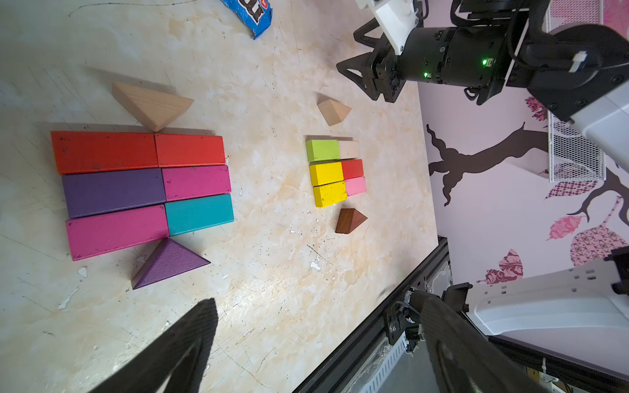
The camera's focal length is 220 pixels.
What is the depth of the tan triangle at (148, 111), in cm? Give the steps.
Physical size ≈ 3.0 cm
Opposite edges: (145, 126), (153, 90)
Size in the image = √((153 − 145)² + (126 − 90)²) = 37 px
Depth = focal length × physical size / size in the image = 220 × 3.0 / 37 = 17.8 cm
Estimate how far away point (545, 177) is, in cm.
55.6
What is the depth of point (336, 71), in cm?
39.7
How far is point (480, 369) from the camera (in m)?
0.06
